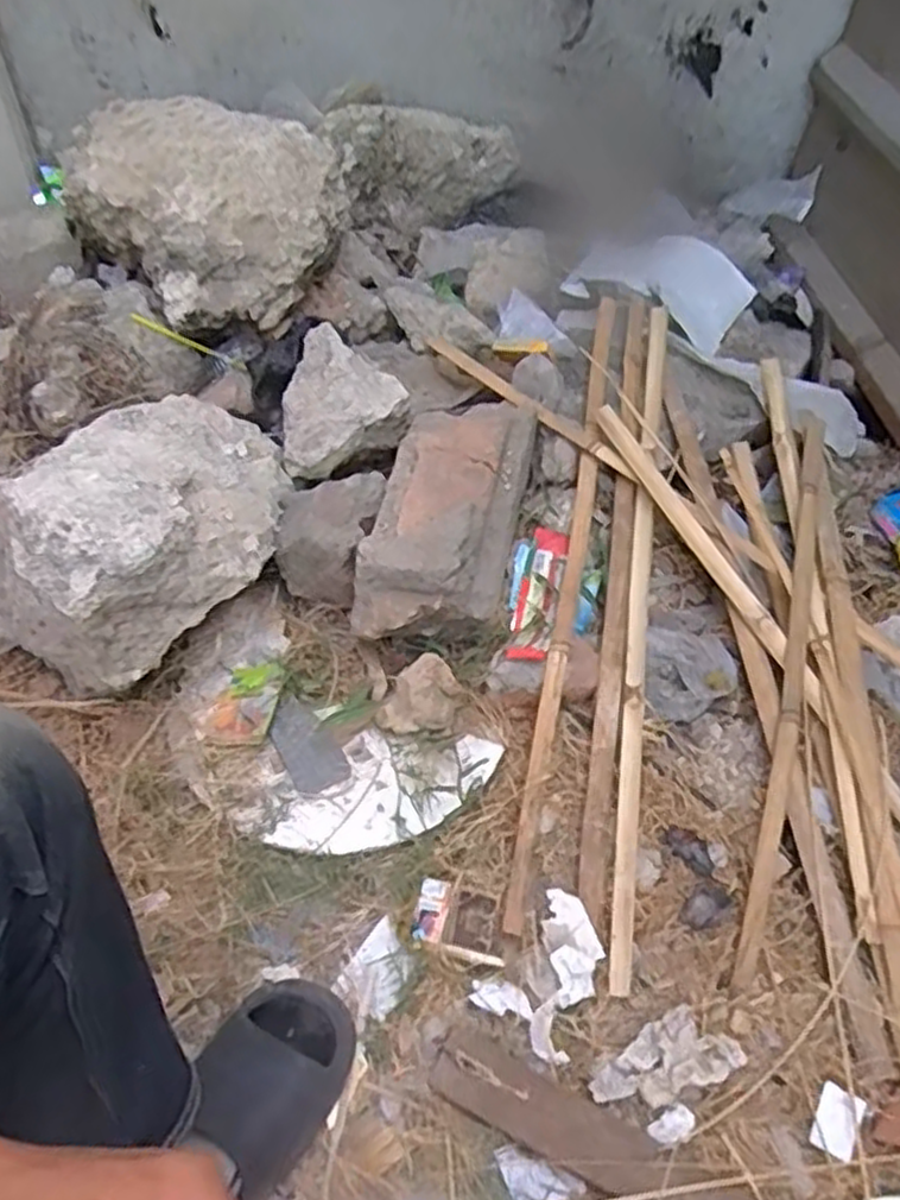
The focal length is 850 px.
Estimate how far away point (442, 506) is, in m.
0.948
